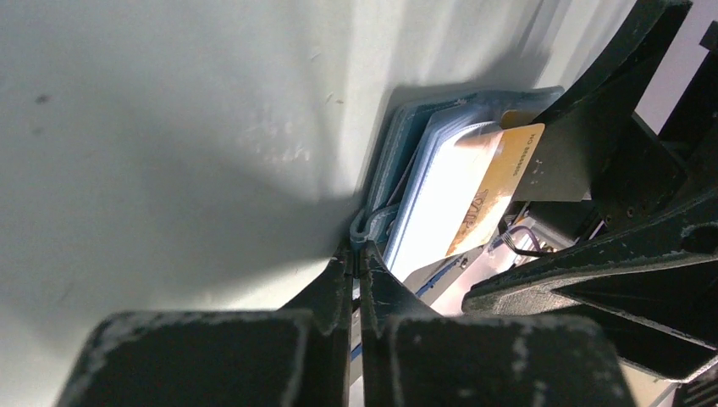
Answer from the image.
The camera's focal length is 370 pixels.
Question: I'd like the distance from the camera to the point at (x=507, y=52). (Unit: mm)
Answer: I'd say 165 mm.

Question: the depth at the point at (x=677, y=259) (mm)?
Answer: Estimated at 103 mm.

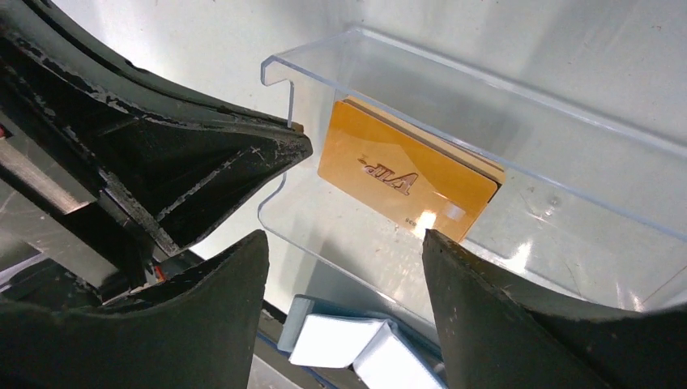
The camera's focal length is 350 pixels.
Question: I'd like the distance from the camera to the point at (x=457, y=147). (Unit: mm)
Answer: I'd say 166 mm.

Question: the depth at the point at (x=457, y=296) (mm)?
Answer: Estimated at 102 mm.

